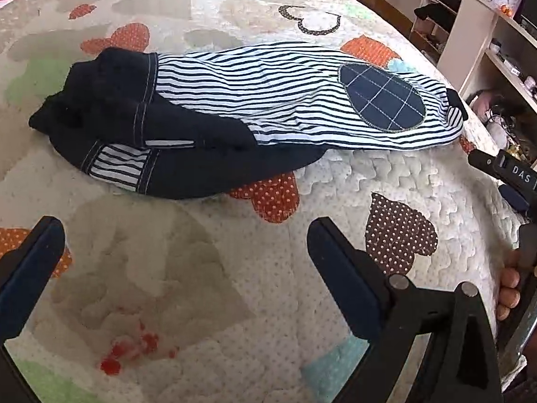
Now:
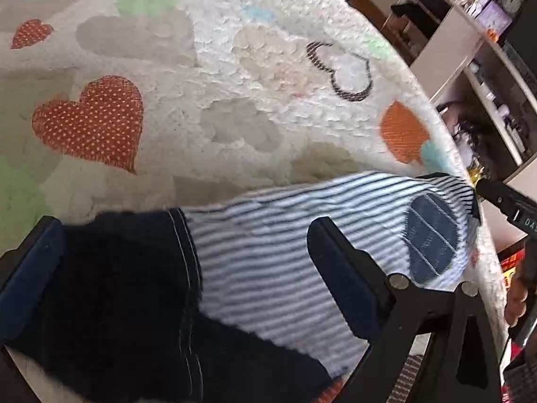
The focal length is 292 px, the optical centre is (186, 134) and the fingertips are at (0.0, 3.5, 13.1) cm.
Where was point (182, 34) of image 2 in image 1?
[182, 6]
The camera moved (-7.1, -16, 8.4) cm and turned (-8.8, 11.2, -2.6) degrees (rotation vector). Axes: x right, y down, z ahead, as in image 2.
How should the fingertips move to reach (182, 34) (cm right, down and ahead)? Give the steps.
Same point in image 1: (182, 6)
Lens distortion: too large to triangulate
Depth by eye: about 29.8 cm
Right of the camera: about -0.4 cm
Down from the camera: about -10.6 cm
From the fingertips = (right, down, depth) - fingertips = (-0.4, -10.6, 29.8) - (0.0, 3.5, 13.1) = (-0.4, -14.1, 16.7) cm
Between the fingers? no
